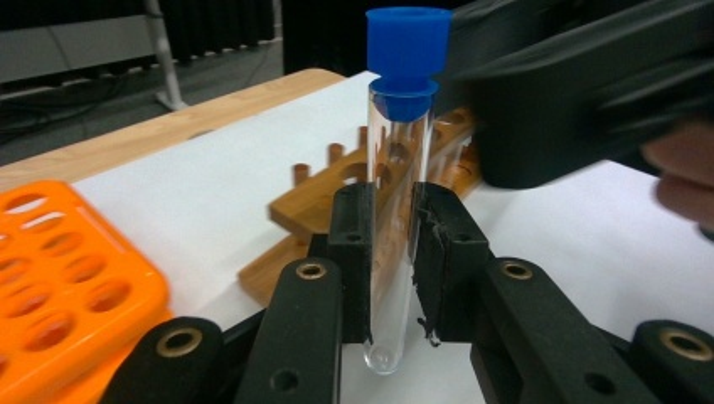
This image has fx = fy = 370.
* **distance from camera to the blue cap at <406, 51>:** 6 cm
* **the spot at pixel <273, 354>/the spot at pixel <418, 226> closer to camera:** The spot at pixel <273, 354>
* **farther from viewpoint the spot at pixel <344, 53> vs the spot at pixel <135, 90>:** The spot at pixel <135, 90>
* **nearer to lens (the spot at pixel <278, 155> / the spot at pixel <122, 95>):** The spot at pixel <278, 155>
